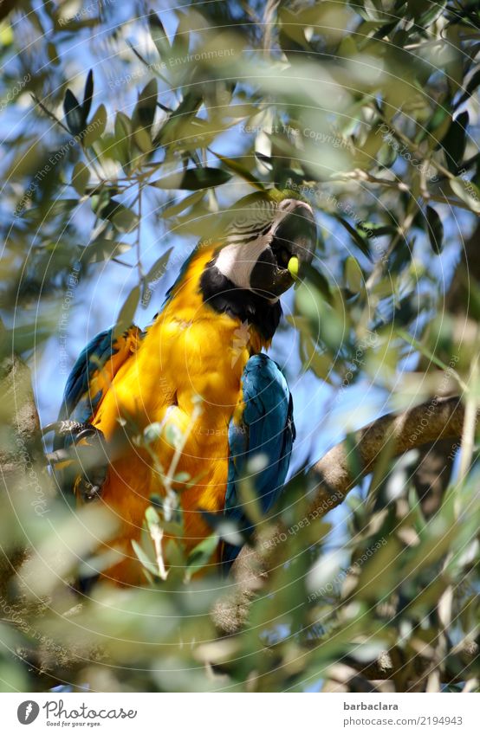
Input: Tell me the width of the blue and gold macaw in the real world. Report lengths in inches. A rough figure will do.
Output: 9 in.
